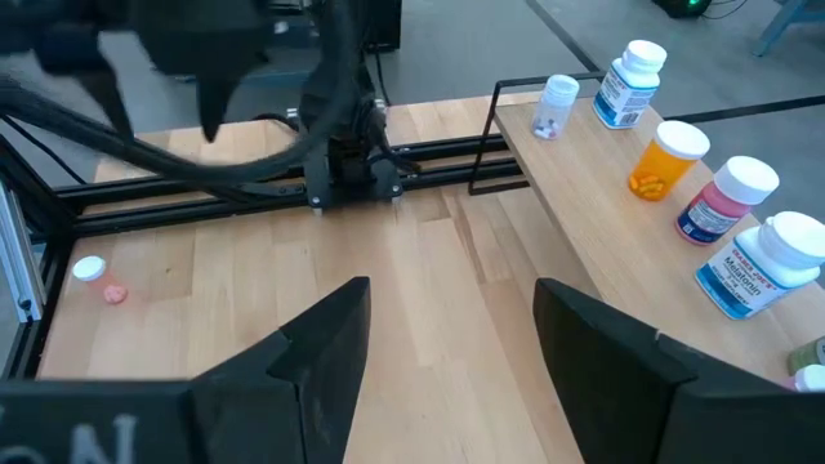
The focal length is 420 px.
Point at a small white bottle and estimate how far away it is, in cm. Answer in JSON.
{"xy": [554, 107], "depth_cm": 43.0}
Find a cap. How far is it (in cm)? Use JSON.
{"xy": [745, 179], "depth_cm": 32.2}
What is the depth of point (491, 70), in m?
2.15
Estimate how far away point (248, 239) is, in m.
0.53
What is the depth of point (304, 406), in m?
0.06
